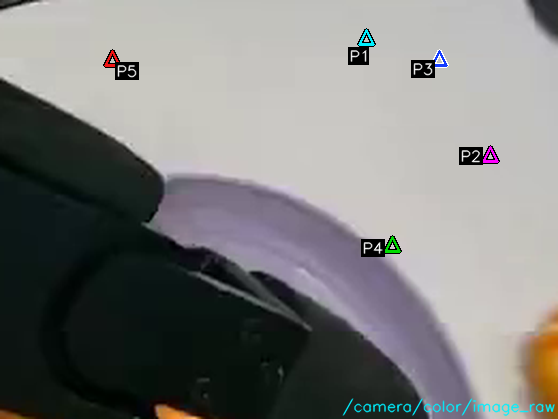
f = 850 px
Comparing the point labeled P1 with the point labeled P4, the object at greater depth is the point labeled P1.
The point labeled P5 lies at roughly 38.3 centimeters from the camera.
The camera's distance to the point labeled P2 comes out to 45.1 centimeters.
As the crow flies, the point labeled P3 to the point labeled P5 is 19.3 centimeters.
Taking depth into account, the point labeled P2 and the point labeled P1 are 9.4 centimeters apart.
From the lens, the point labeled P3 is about 47.6 centimeters away.
